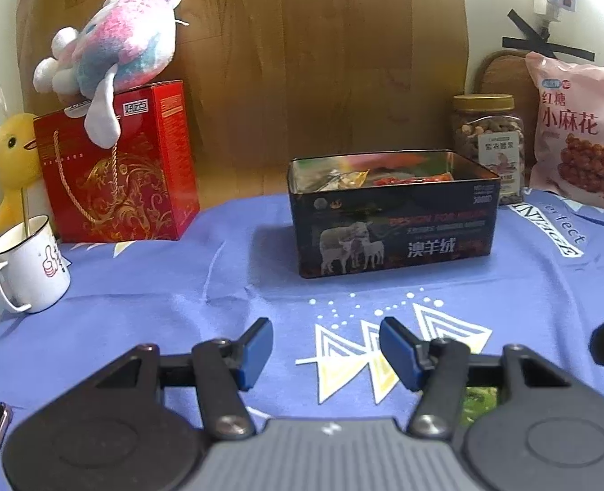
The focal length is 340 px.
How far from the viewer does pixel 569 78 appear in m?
0.331

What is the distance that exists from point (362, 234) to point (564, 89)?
15.85 inches

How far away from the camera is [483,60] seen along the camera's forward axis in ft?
1.338

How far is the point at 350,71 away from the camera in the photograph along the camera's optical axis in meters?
0.423

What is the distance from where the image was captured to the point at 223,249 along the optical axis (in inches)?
14.26

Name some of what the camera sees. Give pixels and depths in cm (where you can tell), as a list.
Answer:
- plush toy (115, 49): 27.8 cm
- yellow duck (12, 162)
- dark tin box (395, 216): 28.7 cm
- nut jar (489, 140): 37.5 cm
- red gift bag (115, 171): 35.2 cm
- pink snack bag (592, 136): 32.9 cm

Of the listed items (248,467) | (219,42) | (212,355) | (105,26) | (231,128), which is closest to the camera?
(248,467)

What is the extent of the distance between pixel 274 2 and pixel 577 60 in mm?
536

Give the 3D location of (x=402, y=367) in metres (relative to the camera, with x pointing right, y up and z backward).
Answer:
(0.034, -0.042, -0.107)

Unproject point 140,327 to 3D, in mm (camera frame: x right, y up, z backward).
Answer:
(-143, -72, -266)

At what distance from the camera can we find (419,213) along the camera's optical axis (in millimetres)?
287

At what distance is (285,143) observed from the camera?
19.07 inches

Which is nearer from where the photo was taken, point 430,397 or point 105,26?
point 430,397

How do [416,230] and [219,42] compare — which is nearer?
[416,230]

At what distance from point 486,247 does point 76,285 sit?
18.25 inches

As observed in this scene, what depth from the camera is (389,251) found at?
304 mm

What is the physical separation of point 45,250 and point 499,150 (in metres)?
0.570

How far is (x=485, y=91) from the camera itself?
42.5cm
